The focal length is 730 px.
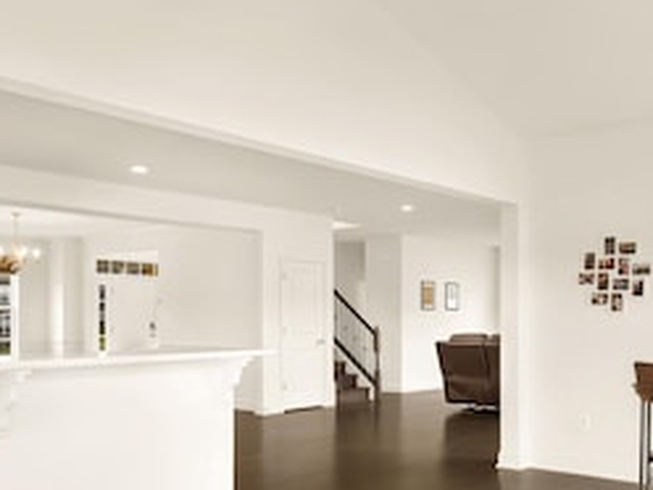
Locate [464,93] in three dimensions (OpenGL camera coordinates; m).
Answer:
(1.01, 1.06, -5.27)

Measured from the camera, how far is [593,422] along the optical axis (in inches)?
206

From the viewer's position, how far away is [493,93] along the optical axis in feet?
17.3

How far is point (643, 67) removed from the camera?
453 centimetres

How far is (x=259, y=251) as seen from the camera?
8.62m

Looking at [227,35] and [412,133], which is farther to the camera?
[412,133]

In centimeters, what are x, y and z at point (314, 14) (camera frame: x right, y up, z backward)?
(-4, 124, -419)

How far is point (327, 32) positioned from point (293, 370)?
5.50 metres

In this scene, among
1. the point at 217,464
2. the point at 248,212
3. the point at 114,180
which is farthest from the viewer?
the point at 248,212

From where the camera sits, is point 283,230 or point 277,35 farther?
point 283,230

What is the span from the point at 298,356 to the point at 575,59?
5.49 m

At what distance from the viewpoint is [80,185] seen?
6638 mm

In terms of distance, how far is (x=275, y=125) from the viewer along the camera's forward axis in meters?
3.93

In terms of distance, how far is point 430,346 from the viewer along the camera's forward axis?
11104 millimetres

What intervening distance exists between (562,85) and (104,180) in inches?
157

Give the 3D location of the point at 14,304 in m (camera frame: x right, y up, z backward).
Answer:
(-4.10, -0.84, -10.10)

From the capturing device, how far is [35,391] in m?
3.07

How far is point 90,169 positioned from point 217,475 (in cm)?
342

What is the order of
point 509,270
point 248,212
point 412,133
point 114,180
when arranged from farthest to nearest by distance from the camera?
point 248,212
point 114,180
point 509,270
point 412,133

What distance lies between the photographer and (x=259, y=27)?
390cm

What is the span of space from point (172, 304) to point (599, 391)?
249 inches

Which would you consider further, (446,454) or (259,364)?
(259,364)

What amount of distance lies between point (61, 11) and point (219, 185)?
3874mm
